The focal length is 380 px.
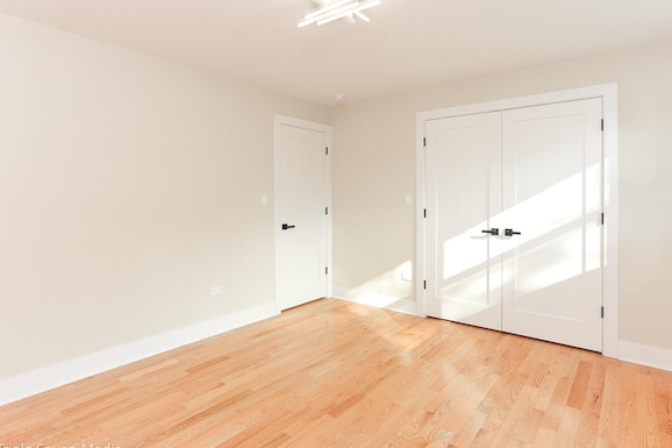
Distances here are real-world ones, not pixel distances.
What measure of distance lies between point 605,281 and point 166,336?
3.75 meters

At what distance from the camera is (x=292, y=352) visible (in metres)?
3.28

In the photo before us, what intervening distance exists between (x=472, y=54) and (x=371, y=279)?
270 cm

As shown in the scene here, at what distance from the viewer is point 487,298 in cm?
379

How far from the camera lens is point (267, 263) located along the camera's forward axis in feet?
13.9

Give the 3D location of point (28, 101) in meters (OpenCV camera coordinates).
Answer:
(-2.07, -0.82, 2.57)

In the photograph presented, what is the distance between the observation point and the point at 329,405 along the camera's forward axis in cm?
243

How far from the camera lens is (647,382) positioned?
269 cm

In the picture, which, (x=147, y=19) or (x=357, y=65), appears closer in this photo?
(x=147, y=19)

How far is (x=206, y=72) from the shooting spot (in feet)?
11.7

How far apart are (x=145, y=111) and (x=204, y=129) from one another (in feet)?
1.76

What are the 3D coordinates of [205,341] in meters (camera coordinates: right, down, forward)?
(-1.20, 1.08, 3.54)

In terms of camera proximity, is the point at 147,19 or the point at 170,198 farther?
the point at 170,198

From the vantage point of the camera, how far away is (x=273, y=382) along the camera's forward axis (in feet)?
8.99

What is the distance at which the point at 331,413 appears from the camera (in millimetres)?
2333

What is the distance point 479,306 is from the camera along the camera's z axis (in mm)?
3845

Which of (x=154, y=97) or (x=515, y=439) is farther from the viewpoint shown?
(x=154, y=97)

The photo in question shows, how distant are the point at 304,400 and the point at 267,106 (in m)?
2.98

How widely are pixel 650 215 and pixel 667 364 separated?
1138mm

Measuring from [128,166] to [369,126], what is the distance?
105 inches

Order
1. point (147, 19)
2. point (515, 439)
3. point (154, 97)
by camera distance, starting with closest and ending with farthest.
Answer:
point (515, 439) < point (147, 19) < point (154, 97)

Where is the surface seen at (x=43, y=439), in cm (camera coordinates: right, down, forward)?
(-159, 117, 212)

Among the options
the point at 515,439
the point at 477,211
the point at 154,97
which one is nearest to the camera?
the point at 515,439
